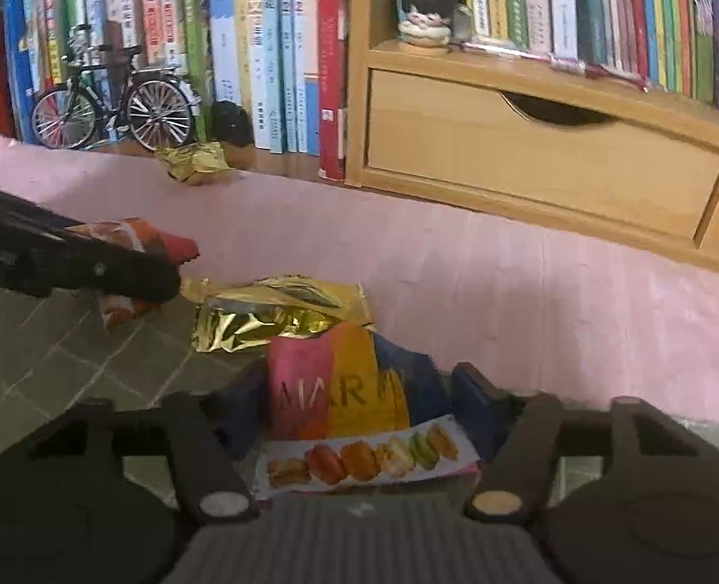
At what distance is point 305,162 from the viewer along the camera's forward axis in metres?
0.330

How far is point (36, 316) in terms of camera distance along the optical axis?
0.609ft

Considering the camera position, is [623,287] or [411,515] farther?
[623,287]

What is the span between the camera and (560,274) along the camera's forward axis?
22.6 centimetres

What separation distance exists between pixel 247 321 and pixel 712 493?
0.532 ft

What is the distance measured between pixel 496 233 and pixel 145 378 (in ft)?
0.634

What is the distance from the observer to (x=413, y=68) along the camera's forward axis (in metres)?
0.249

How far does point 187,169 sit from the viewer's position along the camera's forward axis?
0.912 feet

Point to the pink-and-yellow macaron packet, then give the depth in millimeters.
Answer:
[349, 397], 121 millimeters

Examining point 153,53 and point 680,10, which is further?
point 153,53

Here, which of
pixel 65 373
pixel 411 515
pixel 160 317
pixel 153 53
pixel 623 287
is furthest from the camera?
pixel 153 53

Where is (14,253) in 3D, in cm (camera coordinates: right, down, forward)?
(-10.7, -1.0, 11.5)

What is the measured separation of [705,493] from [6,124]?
0.546 meters

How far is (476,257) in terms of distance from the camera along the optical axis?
23.5 centimetres

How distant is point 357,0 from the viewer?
23.1 centimetres

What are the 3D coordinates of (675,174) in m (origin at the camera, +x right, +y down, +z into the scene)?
(0.193, -0.068, 0.230)

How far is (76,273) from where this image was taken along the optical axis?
136 mm

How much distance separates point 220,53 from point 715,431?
39.8 cm
